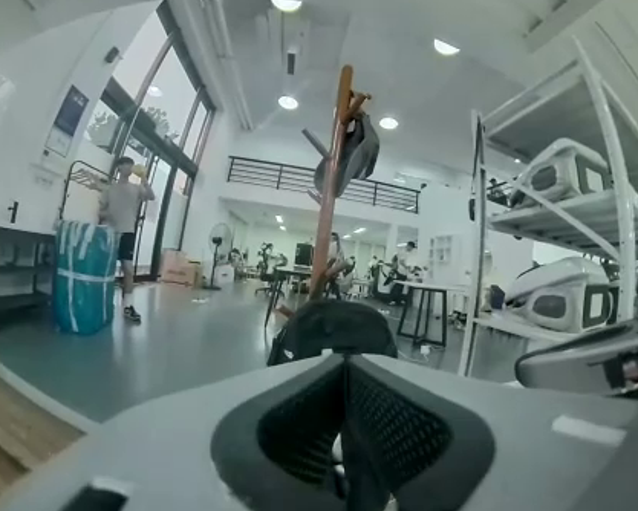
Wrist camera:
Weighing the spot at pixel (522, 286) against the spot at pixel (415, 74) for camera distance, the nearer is the spot at pixel (522, 286).
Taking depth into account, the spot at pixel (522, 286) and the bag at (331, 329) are 2.5 ft apart.
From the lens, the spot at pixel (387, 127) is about 17.9 ft away.
